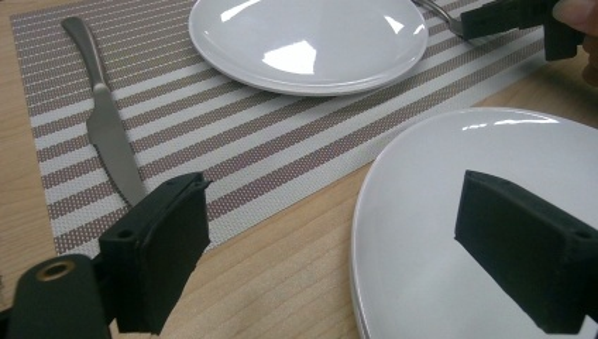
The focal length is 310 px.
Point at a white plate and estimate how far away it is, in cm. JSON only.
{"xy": [302, 47], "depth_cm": 25.7}
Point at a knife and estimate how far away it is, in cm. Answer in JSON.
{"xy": [106, 134], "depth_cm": 19.3}
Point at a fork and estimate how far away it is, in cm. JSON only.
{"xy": [456, 24], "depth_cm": 28.8}
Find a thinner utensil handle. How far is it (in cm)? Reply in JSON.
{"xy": [75, 27], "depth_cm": 25.8}
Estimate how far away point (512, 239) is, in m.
0.075
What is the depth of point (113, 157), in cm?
18.4
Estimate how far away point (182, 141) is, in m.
0.198
